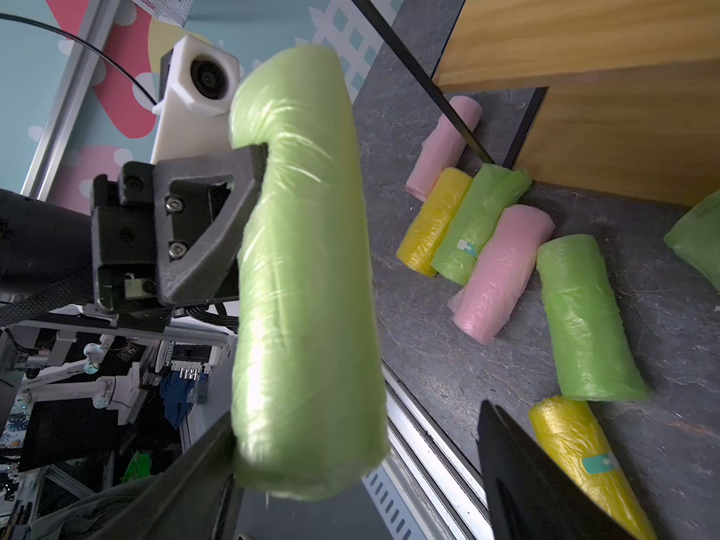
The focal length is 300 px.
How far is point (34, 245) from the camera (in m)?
0.168
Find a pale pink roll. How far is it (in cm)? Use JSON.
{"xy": [443, 145], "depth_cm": 41.7}
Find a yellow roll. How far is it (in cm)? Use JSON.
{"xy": [425, 233], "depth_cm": 39.8}
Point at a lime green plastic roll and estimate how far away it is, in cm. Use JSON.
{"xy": [308, 383], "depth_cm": 7.5}
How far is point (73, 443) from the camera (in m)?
1.366
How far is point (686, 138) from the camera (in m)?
0.270
